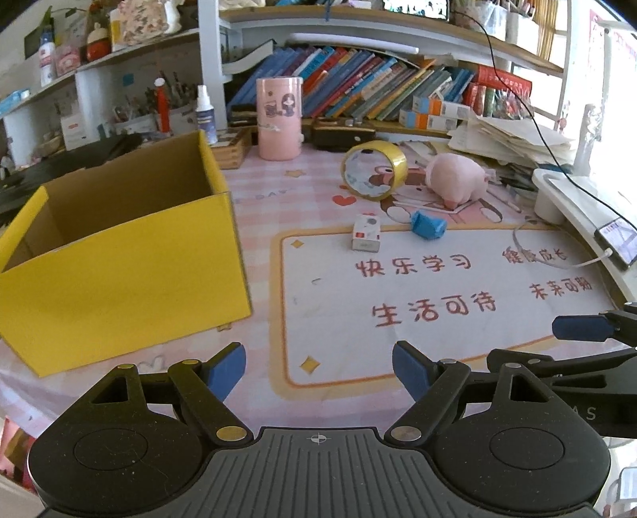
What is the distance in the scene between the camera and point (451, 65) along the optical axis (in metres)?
0.617

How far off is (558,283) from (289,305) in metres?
0.329

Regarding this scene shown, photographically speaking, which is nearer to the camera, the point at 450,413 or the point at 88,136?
the point at 450,413

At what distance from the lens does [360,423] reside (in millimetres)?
184

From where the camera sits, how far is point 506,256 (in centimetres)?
32.4

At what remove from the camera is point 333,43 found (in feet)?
1.746

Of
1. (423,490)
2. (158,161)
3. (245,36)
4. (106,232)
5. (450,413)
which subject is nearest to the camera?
(423,490)

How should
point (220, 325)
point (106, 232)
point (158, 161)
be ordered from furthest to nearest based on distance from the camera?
1. point (158, 161)
2. point (220, 325)
3. point (106, 232)

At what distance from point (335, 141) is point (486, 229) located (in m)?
0.344

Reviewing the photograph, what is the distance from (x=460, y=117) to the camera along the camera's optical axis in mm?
618

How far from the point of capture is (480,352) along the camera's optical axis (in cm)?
22.2

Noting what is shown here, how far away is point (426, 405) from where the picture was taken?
2.75 inches

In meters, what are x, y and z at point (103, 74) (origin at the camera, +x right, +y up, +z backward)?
(-0.650, 0.597, -0.554)

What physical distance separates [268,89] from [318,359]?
1.497ft

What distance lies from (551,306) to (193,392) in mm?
349

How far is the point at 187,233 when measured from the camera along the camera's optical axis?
176 millimetres

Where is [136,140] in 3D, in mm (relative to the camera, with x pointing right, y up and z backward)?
(-452, 328, -575)

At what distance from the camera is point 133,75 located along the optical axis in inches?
25.82

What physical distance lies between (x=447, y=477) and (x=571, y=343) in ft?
0.968

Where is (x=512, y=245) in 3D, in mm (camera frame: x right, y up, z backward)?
(262, 40, -344)

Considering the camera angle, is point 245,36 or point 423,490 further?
point 245,36

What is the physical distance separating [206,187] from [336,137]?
0.310m

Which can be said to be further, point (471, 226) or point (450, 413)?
point (471, 226)
